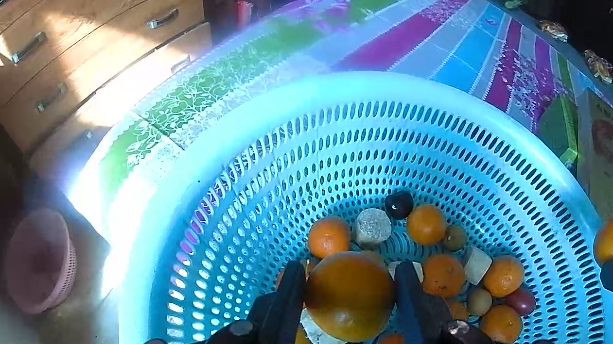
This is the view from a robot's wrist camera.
**Question:** If you cut the photo vertically between the orange at (x=502, y=278) and the gathered fruit at (x=351, y=295), would the gathered fruit at (x=351, y=295) be on the right-hand piece?
**Answer:** no

**Question:** Suppose I flip the picture like a mirror. Where does the orange at (x=502, y=278) land relative to the gathered fruit at (x=351, y=295): left or right?
**Answer:** left

